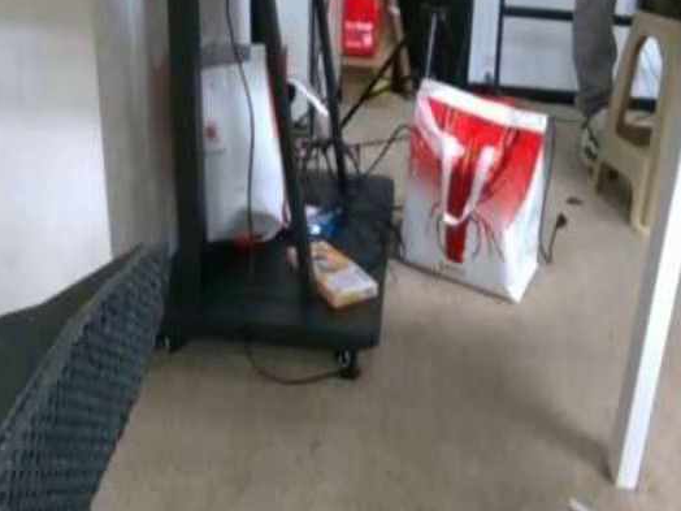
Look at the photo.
How much distance separates the camera from pixel x=103, y=228? Round it. Tell me briefly. -> About 39 inches.
How far from the camera would you say pixel x=286, y=248 is? Round it. Tell me briefly. -> About 51 inches from the camera.
Report the depth value at the black cart at x=267, y=194. Round it. Tell me briefly. -> 47 inches or so.
What's the 3D distance pixel x=63, y=499 to the black cart at x=267, y=194? Round it. Tell me briefly. -> They're about 44 inches apart.
Say the depth of pixel x=207, y=39. Round it. Tell me briefly. -> 46 inches.
